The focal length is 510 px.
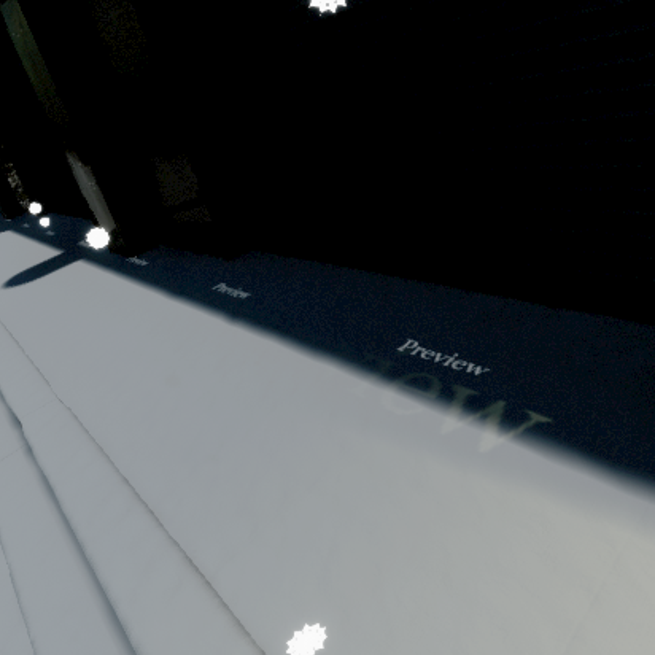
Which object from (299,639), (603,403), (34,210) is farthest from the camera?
(34,210)

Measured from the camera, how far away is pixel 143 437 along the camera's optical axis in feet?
11.5

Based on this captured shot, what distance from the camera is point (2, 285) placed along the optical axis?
25.9 ft

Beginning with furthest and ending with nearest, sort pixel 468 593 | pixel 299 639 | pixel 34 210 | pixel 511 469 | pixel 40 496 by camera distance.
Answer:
pixel 34 210 > pixel 40 496 > pixel 511 469 > pixel 468 593 > pixel 299 639

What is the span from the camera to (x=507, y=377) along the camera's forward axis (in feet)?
10.4

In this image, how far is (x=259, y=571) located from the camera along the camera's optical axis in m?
2.46

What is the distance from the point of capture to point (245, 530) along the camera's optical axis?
105 inches

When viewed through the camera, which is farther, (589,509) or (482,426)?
(482,426)

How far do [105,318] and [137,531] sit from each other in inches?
131

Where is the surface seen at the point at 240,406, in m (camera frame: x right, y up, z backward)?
(-0.61, -0.52, -3.53)

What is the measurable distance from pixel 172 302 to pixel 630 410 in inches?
165

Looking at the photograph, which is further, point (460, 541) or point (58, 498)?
point (58, 498)

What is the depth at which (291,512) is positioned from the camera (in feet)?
8.82

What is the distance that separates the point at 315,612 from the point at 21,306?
627 centimetres

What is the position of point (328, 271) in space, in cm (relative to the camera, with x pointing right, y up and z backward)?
(-1, 59, -506)

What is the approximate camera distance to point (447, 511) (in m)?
2.51

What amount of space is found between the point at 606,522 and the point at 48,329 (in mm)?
5528

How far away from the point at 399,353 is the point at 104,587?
218cm

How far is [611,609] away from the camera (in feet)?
6.70

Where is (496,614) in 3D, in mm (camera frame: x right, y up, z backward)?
(601, -1027, -2103)

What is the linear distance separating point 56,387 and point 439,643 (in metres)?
3.72

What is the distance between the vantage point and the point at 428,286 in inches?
169

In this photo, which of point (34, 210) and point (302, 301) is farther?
point (34, 210)
